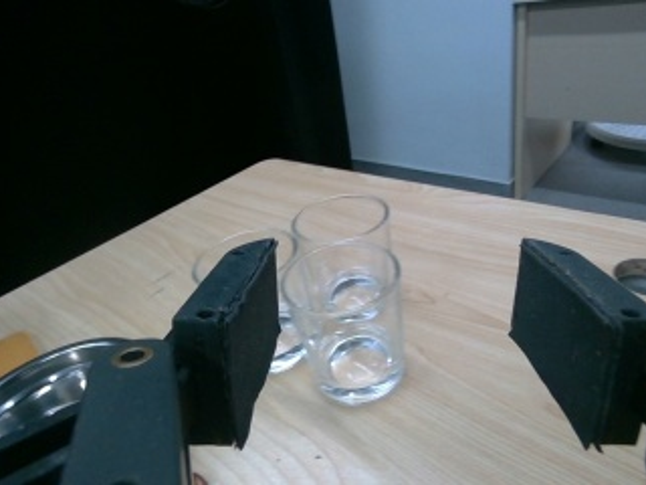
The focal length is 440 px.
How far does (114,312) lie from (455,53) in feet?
4.604

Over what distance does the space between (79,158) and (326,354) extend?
4.173ft

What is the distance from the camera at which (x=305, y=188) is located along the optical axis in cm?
59.0

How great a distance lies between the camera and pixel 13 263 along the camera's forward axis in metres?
1.242

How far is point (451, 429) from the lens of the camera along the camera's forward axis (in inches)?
10.02

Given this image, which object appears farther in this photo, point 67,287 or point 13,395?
point 67,287

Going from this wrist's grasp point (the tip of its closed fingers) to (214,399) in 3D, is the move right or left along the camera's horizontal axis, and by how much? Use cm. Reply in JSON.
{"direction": "left", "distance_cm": 3.5}

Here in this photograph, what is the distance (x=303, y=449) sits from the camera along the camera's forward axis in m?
0.266

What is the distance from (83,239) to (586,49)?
1.576 metres

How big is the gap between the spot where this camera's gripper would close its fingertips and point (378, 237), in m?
0.198

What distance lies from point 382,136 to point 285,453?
66.23 inches

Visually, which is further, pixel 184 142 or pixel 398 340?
pixel 184 142

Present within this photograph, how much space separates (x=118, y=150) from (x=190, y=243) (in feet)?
3.270

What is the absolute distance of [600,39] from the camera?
3.797 ft

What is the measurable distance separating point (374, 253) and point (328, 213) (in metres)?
0.083

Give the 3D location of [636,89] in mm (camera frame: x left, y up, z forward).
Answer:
(-890, 433, 1163)

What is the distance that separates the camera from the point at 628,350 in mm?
63

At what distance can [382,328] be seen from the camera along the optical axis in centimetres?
25.6

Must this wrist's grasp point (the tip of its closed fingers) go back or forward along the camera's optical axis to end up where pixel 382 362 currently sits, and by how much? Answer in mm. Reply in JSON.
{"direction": "forward", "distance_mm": 162}

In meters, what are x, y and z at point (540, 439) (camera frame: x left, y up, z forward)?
(-0.122, -0.111, 0.236)

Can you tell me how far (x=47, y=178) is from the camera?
124.3 centimetres

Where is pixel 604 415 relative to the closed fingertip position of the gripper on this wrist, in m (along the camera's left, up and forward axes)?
(-0.028, -0.022, -0.044)

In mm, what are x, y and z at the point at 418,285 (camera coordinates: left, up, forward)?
(-83, -37, 373)

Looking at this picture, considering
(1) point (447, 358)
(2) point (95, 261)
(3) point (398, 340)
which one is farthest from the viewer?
(2) point (95, 261)

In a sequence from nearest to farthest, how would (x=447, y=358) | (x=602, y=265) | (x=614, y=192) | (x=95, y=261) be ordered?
(x=447, y=358)
(x=602, y=265)
(x=95, y=261)
(x=614, y=192)

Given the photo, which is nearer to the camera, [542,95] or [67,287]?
[67,287]

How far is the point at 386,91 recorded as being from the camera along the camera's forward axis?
5.579 ft
